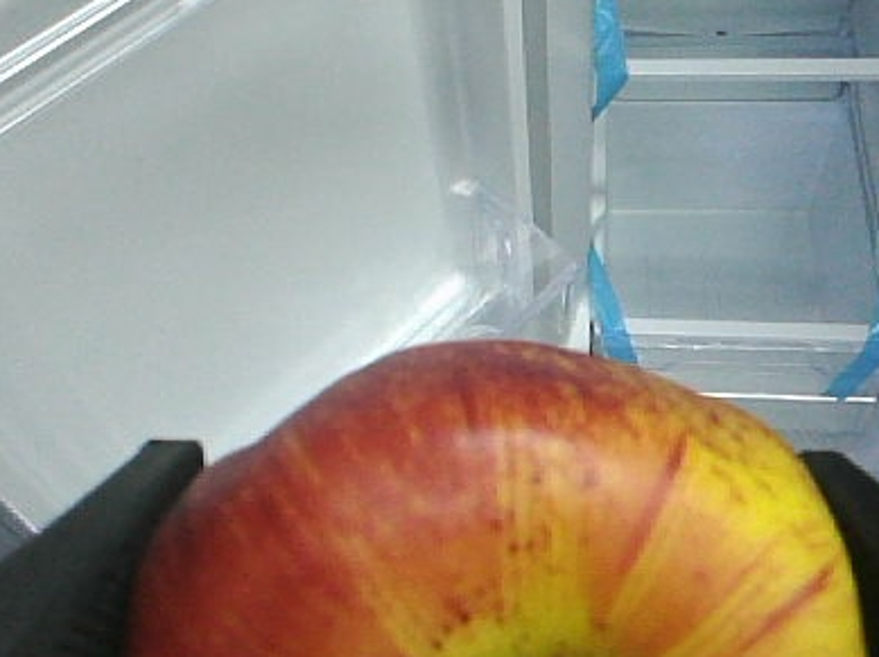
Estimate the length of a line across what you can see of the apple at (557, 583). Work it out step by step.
True size: about 6.1 cm
Opposite edges: (136, 583), (853, 583)
Size in pixels = 853 - 136 = 717 px
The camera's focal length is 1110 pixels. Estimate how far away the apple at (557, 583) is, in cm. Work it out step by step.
Distance from the camera = focal length * true size / size in pixels = 1110 * 6.1 / 717 = 9.4 cm
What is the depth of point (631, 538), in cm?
8.8
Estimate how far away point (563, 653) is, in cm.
8.9
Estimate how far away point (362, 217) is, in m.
0.55
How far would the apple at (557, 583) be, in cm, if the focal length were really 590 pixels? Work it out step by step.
Distance from the camera = focal length * true size / size in pixels = 590 * 6.1 / 717 = 5.0 cm
